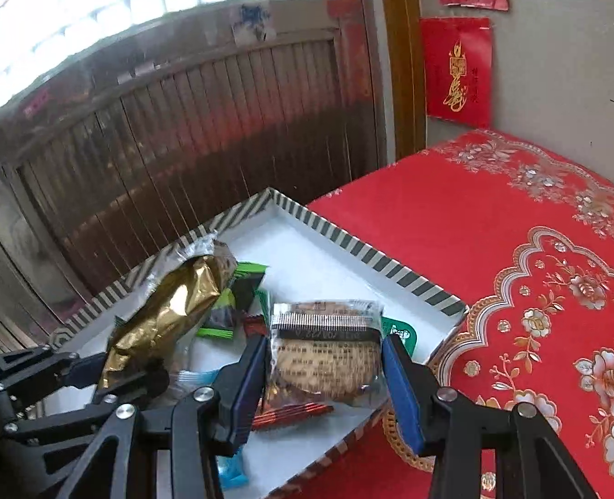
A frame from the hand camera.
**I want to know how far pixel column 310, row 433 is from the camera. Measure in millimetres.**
138 millimeters

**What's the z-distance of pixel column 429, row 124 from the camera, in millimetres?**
613 millimeters

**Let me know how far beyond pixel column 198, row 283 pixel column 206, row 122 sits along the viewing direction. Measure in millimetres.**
261 millimeters

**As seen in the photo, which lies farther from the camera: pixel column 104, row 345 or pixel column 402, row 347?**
pixel column 104, row 345

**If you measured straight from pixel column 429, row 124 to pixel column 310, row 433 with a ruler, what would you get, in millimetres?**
708 millimeters

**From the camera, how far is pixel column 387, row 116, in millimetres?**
597 millimeters

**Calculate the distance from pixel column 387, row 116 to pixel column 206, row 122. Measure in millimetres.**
413 millimeters

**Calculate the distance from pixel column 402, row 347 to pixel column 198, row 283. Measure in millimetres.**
110 millimeters

